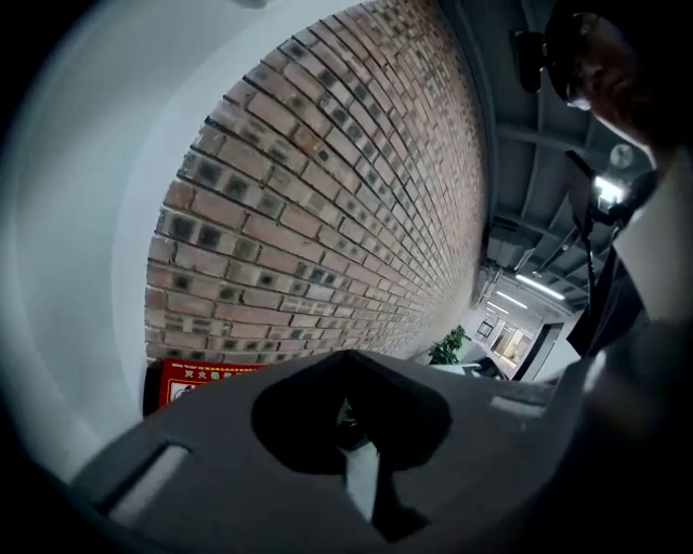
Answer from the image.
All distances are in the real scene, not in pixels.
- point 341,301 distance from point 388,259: 296mm
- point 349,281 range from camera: 640mm
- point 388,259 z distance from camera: 750mm
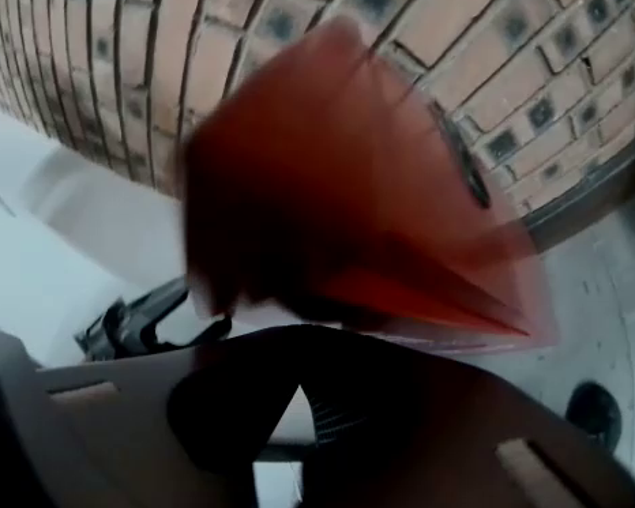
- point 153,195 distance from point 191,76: 301mm
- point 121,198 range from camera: 321mm
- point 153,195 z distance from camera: 361mm
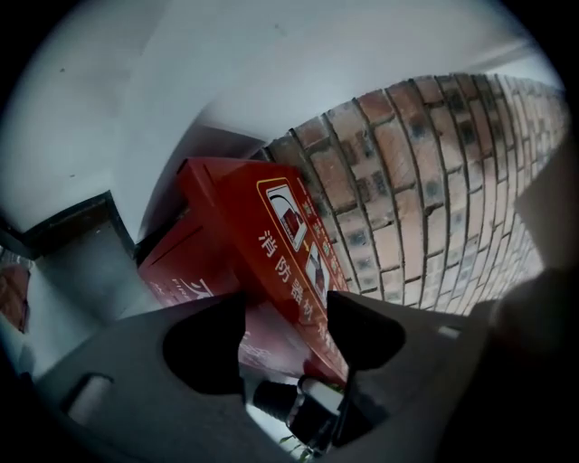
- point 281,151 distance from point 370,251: 281mm
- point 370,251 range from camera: 276mm
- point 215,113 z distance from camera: 99mm
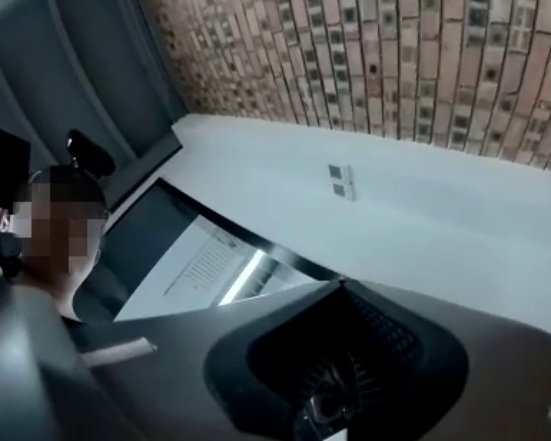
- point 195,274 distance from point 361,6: 2314mm
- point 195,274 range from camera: 2167mm
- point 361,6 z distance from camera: 392mm
